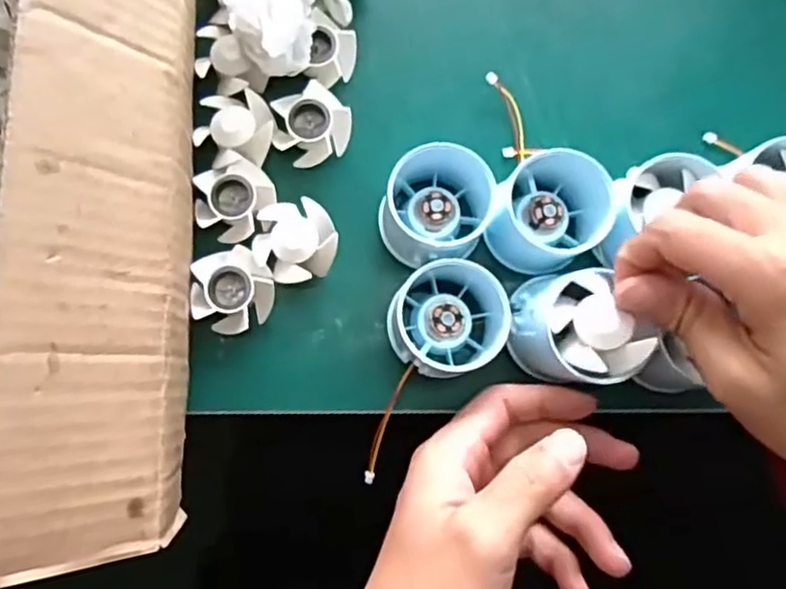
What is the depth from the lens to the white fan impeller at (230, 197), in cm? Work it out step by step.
Edge pixels: (249, 160), (199, 228)
True size across the line of sight ≈ 4.5 cm
Apparent size = √((249 - 199)² + (228 - 160)²) = 84 px
Focal length ≈ 670 px
Depth = focal length · true size / apparent size = 670 · 4.5 / 84 = 35.9 cm
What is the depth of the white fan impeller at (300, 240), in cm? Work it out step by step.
Edge pixels: (251, 242), (338, 242)
True size across the line of sight ≈ 4.7 cm
Apparent size = 338 - 251 = 87 px
Depth = focal length · true size / apparent size = 670 · 4.7 / 87 = 36.2 cm
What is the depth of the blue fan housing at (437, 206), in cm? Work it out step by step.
Edge pixels: (425, 144), (425, 264)
True size across the line of sight ≈ 6.1 cm
Apparent size = 264 - 144 = 120 px
Depth = focal length · true size / apparent size = 670 · 6.1 / 120 = 34.1 cm
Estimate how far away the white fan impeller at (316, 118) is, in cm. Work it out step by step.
Edge pixels: (310, 79), (310, 168)
True size across the line of sight ≈ 4.9 cm
Apparent size = 168 - 79 = 89 px
Depth = focal length · true size / apparent size = 670 · 4.9 / 89 = 36.9 cm
